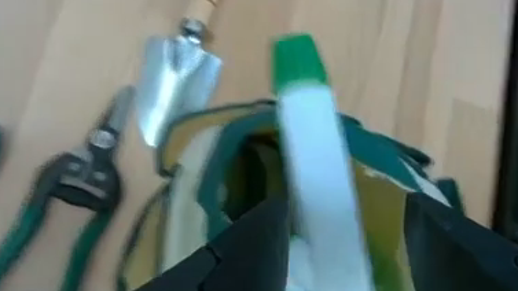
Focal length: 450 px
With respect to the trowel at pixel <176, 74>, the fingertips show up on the right side of the frame.
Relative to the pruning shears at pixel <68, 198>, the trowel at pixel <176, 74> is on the right in the image.
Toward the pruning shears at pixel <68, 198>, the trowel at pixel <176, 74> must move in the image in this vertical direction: down.
